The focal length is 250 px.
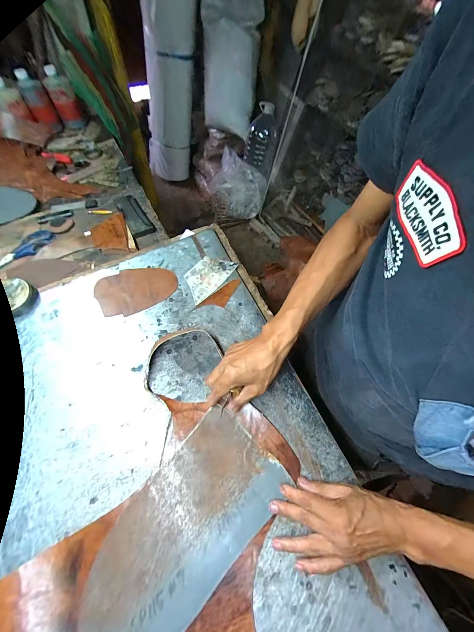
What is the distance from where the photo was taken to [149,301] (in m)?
0.50

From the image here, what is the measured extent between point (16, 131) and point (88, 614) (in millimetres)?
1109

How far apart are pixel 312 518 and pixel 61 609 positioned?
31.9cm

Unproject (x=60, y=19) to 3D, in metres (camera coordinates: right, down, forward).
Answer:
(-0.485, -0.813, 0.697)

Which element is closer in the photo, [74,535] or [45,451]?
[74,535]

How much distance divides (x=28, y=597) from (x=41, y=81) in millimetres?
1157

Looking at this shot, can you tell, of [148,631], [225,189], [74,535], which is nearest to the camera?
[148,631]

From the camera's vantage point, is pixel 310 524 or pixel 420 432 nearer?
pixel 420 432

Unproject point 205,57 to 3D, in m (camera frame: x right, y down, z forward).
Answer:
(-0.169, -1.391, 1.367)

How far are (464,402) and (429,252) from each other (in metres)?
0.12

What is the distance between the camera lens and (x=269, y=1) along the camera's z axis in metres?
1.34

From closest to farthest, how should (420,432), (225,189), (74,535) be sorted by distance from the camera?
(420,432)
(74,535)
(225,189)

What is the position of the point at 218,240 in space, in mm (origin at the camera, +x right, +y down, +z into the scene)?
(-41, -168, 566)

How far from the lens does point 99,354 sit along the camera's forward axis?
45.4 centimetres

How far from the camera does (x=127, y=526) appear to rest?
13.39 inches

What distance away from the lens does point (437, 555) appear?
0.920 ft

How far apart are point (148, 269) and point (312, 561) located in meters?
0.54

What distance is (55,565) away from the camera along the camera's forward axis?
0.32m

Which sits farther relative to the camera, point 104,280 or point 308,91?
point 308,91

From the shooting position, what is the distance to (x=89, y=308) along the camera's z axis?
1.627 feet

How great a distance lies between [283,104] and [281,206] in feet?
1.84

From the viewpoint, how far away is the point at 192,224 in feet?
6.42

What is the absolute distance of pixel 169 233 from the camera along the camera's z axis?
6.288ft
